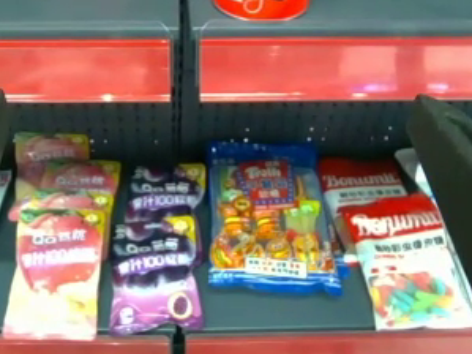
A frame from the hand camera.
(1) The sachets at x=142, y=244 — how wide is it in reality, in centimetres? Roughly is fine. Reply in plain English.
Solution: A grasp on the sachets at x=142, y=244 requires a jaw opening of about 11 centimetres.
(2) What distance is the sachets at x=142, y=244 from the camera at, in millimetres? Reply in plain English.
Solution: From the viewpoint of this photo, the sachets at x=142, y=244 is 681 millimetres away.
